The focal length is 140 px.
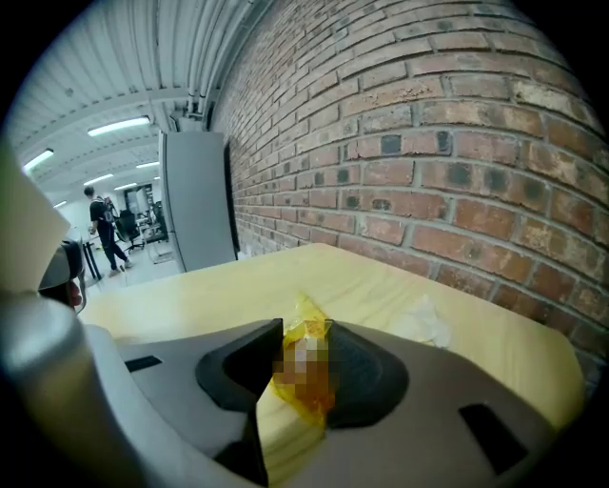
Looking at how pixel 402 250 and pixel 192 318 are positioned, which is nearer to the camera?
pixel 192 318

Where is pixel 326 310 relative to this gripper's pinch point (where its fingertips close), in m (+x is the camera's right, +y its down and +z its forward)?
(0.034, 0.021, 0.059)

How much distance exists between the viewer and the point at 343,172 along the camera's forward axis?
0.332 m

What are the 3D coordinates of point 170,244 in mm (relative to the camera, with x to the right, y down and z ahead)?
(-1148, -40, 975)

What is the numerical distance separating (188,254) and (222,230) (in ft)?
1.220

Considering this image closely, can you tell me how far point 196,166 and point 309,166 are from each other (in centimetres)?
114.0

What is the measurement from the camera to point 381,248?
11.99 inches

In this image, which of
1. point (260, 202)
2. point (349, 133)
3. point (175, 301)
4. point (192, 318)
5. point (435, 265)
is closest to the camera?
point (192, 318)

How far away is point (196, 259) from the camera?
1.132 meters

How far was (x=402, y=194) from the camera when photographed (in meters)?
0.241

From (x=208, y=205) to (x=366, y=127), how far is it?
1.304 metres

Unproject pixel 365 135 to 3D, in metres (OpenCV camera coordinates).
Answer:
(0.136, -0.251, 0.256)

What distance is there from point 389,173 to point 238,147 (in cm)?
110.8

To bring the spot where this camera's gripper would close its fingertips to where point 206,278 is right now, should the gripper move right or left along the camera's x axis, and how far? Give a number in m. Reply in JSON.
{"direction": "left", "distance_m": 0.169}

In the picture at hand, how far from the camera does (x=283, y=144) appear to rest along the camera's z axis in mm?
487

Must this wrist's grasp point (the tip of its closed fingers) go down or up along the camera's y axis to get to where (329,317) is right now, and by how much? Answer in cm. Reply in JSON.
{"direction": "down", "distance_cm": 2.5}

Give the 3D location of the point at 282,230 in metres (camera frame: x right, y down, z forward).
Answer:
(-0.099, -0.084, 0.634)

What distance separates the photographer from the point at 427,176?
0.637 feet

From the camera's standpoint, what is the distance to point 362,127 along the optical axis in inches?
10.04

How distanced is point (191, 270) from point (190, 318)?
132.7 cm

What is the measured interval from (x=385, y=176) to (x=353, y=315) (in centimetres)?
27.1

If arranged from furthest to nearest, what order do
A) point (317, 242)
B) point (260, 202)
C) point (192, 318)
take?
point (260, 202)
point (317, 242)
point (192, 318)

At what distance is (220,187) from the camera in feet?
3.689

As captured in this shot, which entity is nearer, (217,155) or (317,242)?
(317,242)

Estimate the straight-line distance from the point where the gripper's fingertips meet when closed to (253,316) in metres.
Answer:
0.075

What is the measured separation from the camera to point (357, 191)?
1.037 feet

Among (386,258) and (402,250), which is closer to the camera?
(402,250)
